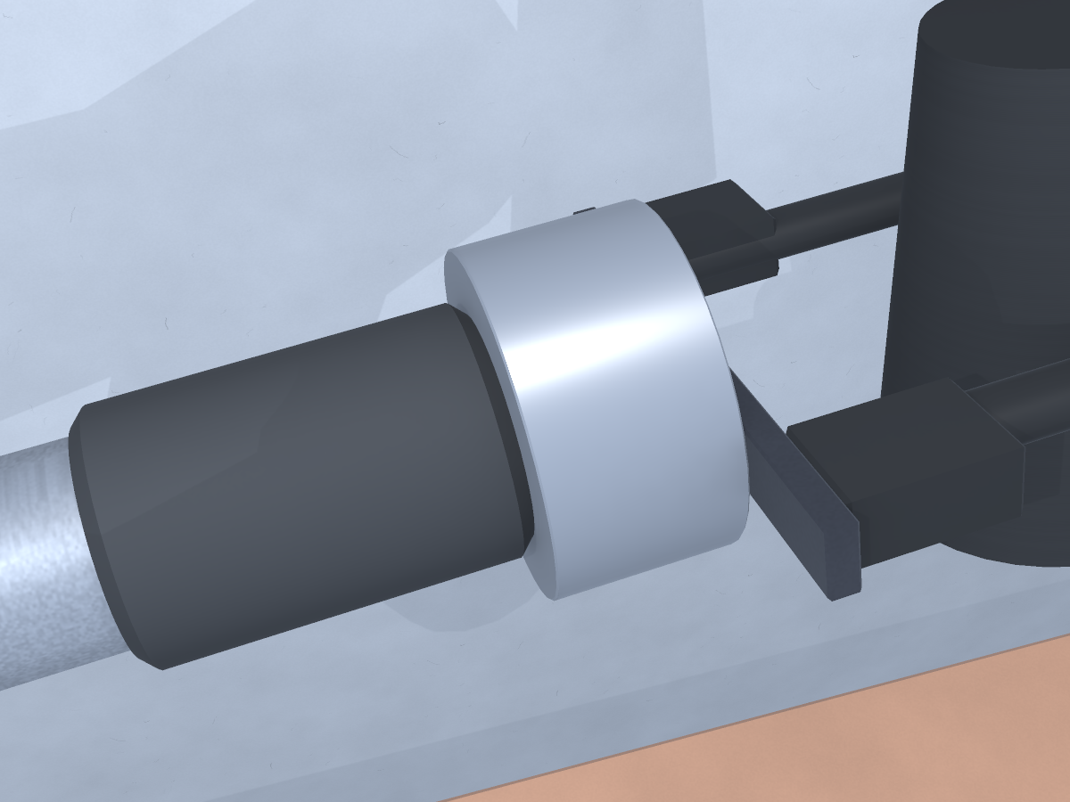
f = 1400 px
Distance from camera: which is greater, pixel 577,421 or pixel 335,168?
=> pixel 335,168
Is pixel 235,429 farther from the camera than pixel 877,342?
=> nope
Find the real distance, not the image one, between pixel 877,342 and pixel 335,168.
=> 0.27 meters
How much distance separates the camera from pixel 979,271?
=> 0.26 meters
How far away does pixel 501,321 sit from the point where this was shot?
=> 0.24 meters
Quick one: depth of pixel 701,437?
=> 0.24 meters
